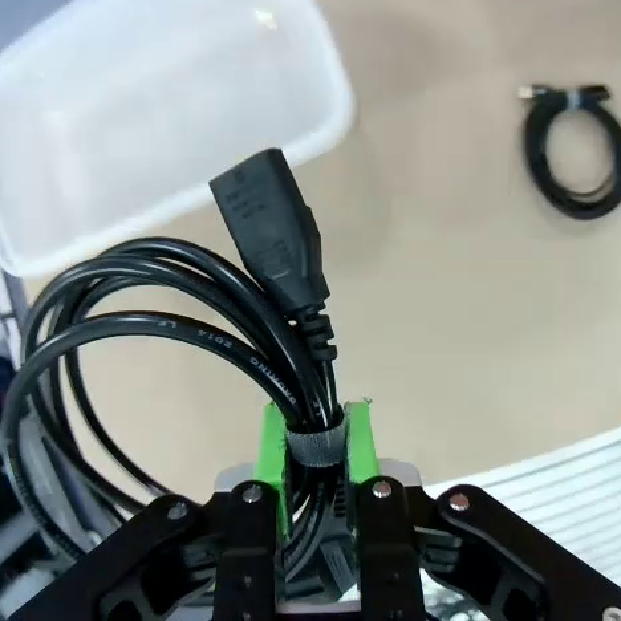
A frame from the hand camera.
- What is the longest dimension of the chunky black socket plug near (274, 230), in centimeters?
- I make the chunky black socket plug near (274, 230) about 4.2 cm.
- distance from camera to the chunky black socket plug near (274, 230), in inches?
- Somewhere near 4.7 in.
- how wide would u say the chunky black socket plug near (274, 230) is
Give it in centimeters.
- That'd be about 2.1 cm.
